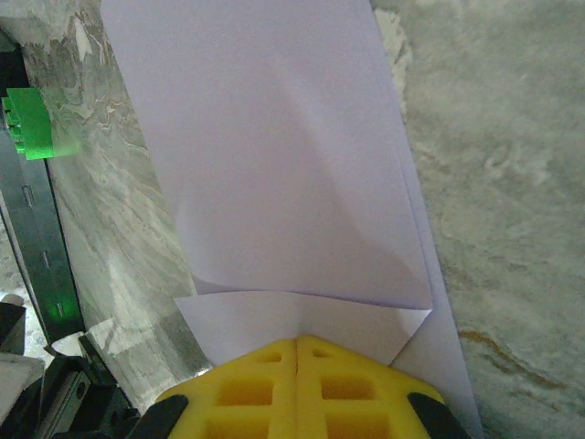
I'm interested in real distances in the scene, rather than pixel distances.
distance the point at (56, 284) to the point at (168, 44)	41 cm
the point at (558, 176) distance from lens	4 cm
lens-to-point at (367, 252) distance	7 cm
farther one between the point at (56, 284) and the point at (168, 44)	the point at (56, 284)
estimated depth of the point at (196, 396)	6 cm
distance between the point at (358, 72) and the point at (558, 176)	3 cm
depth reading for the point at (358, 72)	6 cm
